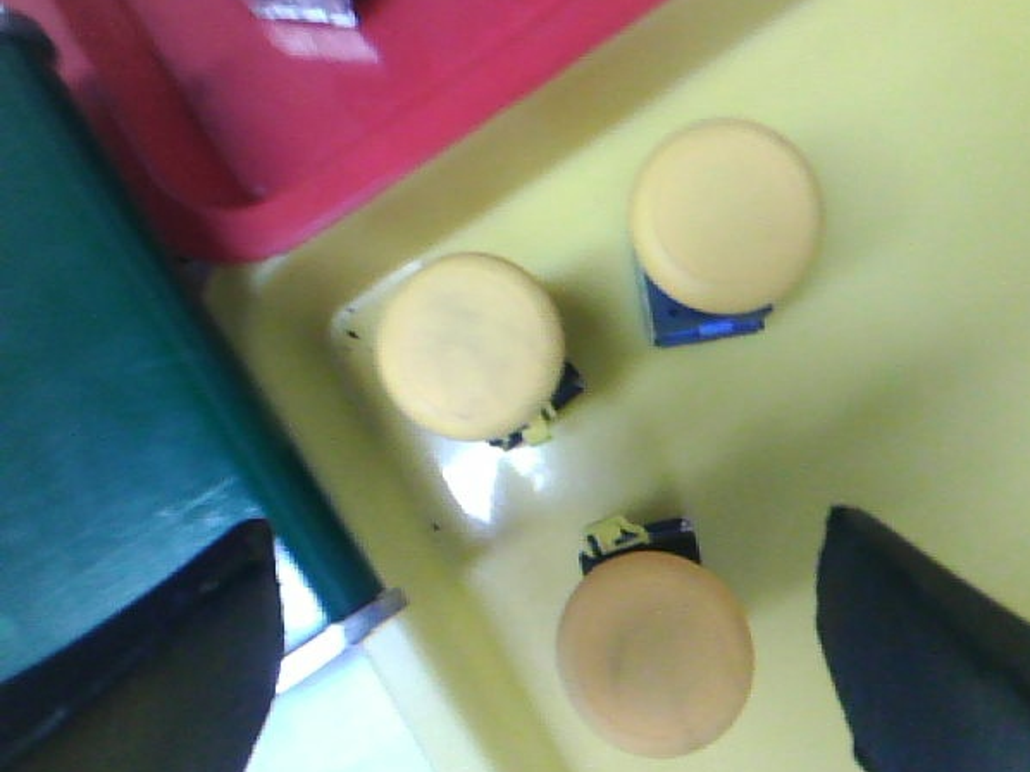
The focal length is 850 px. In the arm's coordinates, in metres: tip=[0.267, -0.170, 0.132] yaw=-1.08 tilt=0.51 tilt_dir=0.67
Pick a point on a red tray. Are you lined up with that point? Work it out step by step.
Red tray: pixel (250, 130)
Going straight down, the gripper lands at: (604, 530)
Gap right in the picture ≈ -0.103 m
Gap up in the picture ≈ 0.120 m
Picture right, in the arm's axes = (cos(yaw), sin(yaw)) = (cos(-1.08), sin(-1.08)) = (0.471, -0.882)
Picture up, in the arm's axes = (-sin(yaw), cos(yaw)) = (0.882, 0.471)
Move = gap right × picture right + gap up × picture up = -0.103 × (0.471, -0.882) + 0.120 × (0.882, 0.471) = (0.057, 0.147) m
New position = tip + move = (0.267, -0.170) + (0.057, 0.147) = (0.324, -0.023) m
Length of the move = √(0.057² + 0.147²) = 0.158 m
Lined up (within 0.02 m)? 0.158 ≥ 0.02, so no
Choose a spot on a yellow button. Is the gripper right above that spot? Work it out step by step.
Yellow button: pixel (725, 202)
Going straight down, the gripper lands at: (604, 530)
Gap right in the picture ≈ 0.029 m
Gap up in the picture ≈ 0.066 m
Picture right, in the arm's axes = (cos(yaw), sin(yaw)) = (cos(-1.08), sin(-1.08)) = (0.471, -0.882)
Picture up, in the arm's axes = (-sin(yaw), cos(yaw)) = (0.882, 0.471)
Move = gap right × picture right + gap up × picture up = 0.029 × (0.471, -0.882) + 0.066 × (0.882, 0.471) = (0.072, 0.006) m
New position = tip + move = (0.267, -0.170) + (0.072, 0.006) = (0.339, -0.164) m
Length of the move = √(0.072² + 0.006²) = 0.072 m
Lined up (within 0.02 m)? 0.072 ≥ 0.02, so no
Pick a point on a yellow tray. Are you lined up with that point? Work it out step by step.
Yellow tray: pixel (920, 388)
Going straight down, the gripper lands at: (604, 530)
Gap right in the picture ≈ 0.086 m
Gap up in the picture ≈ 0.036 m
Picture right, in the arm's axes = (cos(yaw), sin(yaw)) = (cos(-1.08), sin(-1.08)) = (0.471, -0.882)
Picture up, in the arm's axes = (-sin(yaw), cos(yaw)) = (0.882, 0.471)
Move = gap right × picture right + gap up × picture up = 0.086 × (0.471, -0.882) + 0.036 × (0.882, 0.471) = (0.072, -0.059) m
New position = tip + move = (0.267, -0.170) + (0.072, -0.059) = (0.339, -0.229) m
Length of the move = √(0.072² + (-0.059)²) = 0.093 m
Lined up (within 0.02 m)? 0.093 ≥ 0.02, so no
